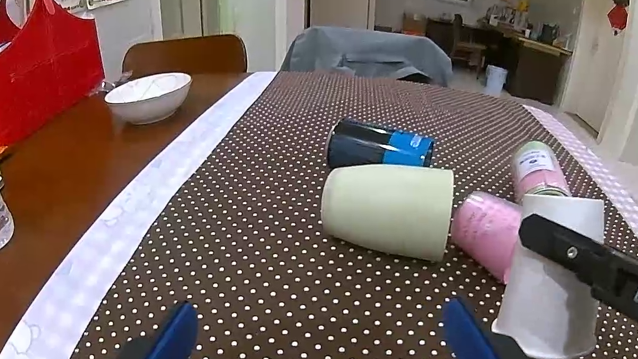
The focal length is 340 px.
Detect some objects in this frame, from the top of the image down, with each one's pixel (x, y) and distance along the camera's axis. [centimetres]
- brown wooden chair: [223, 53], 89.1 cm
- brown wooden chair: [471, 53], 388.4 cm
- white trash bin: [495, 76], 330.0 cm
- white bowl: [152, 99], 49.0 cm
- black blue can: [351, 142], 35.6 cm
- pink can: [536, 169], 31.8 cm
- pink cup: [485, 226], 26.1 cm

